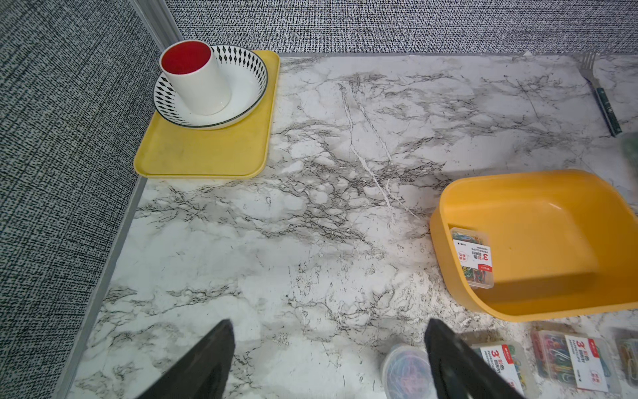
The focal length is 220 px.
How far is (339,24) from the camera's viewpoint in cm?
48.2

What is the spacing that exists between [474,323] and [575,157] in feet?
1.12

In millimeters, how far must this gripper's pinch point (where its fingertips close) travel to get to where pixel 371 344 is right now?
218

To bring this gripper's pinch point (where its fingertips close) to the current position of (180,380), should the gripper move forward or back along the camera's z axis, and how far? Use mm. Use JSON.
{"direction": "back", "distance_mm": 32}

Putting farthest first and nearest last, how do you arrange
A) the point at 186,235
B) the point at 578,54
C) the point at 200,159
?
the point at 578,54
the point at 200,159
the point at 186,235

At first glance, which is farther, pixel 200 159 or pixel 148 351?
pixel 200 159

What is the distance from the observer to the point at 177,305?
290 millimetres

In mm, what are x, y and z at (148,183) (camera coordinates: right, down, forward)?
(-289, -30, 361)

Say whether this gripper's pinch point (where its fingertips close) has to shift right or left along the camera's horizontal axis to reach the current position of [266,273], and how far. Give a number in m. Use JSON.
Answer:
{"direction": "left", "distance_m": 0.082}

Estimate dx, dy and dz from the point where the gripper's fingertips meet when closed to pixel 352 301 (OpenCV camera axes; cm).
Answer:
(3.4, 7.0, 19.8)

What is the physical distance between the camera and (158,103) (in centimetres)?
38.0

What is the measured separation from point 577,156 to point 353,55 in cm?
45.4

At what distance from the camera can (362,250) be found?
32.0 centimetres

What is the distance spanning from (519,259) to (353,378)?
273mm

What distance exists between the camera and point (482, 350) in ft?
0.83

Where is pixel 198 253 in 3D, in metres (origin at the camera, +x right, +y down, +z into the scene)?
(-0.182, 0.067, 0.317)

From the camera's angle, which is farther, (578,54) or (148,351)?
(578,54)

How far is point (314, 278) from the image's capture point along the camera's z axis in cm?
30.4

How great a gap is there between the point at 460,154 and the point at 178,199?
0.47m

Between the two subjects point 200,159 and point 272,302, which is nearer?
point 272,302

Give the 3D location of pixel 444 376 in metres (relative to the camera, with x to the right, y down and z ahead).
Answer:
(0.036, 0.050, 0.069)

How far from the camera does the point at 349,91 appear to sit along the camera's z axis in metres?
0.45

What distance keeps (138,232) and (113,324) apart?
0.372ft

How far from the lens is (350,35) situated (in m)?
0.50

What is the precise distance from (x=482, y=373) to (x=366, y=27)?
0.59 metres

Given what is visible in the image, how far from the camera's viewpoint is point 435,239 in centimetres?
30.4

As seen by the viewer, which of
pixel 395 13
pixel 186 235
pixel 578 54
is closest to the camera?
pixel 186 235
